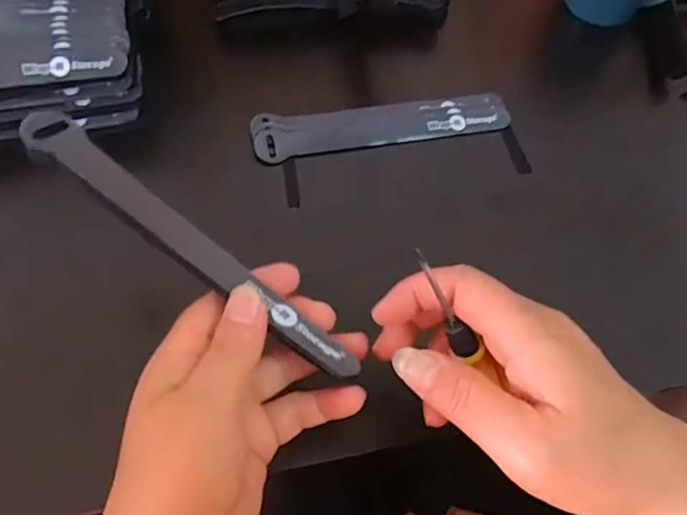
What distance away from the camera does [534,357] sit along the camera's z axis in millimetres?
224

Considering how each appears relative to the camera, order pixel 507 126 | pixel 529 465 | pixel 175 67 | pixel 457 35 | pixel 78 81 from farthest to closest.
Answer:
1. pixel 457 35
2. pixel 175 67
3. pixel 507 126
4. pixel 78 81
5. pixel 529 465

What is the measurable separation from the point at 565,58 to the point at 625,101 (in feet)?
0.22

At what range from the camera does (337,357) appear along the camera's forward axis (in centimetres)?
26.2

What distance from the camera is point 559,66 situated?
20.10 inches

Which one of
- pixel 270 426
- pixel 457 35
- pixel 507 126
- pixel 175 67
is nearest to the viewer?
pixel 270 426

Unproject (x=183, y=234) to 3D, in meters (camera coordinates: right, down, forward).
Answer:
(-0.078, -0.011, 0.271)

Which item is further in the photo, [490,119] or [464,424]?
[490,119]

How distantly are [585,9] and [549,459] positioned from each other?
0.43 m

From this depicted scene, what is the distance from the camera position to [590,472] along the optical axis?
0.688ft

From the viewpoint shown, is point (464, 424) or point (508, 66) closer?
point (464, 424)

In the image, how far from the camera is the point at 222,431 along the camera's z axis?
0.730 feet

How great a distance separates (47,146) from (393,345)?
194mm

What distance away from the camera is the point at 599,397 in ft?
0.72

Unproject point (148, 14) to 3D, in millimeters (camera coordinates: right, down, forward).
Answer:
(-161, -201, 462)

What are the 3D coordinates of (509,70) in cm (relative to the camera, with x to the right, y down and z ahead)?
(15.4, -17.3, 51.6)

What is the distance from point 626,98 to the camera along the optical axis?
0.48 metres

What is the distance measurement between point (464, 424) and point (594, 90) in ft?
1.27

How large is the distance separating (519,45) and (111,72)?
14.21 inches

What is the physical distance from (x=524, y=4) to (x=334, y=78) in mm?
195

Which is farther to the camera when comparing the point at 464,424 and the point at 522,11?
the point at 522,11

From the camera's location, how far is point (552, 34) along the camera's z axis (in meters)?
0.52

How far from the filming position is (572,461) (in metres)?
0.21
